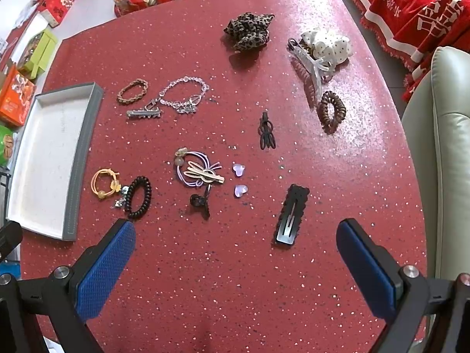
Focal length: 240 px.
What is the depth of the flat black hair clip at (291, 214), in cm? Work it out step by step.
Real size ≈ 8.2 cm
Edges: (282, 245), (300, 185)
Size in pixels = sqrt((300 - 282)^2 + (245 - 185)^2) = 63 px
Distance from the camera = focal length * real size / size in pixels = 240 * 8.2 / 63 = 31.2 cm
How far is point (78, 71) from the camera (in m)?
0.448
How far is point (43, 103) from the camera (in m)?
0.423
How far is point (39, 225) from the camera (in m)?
0.332
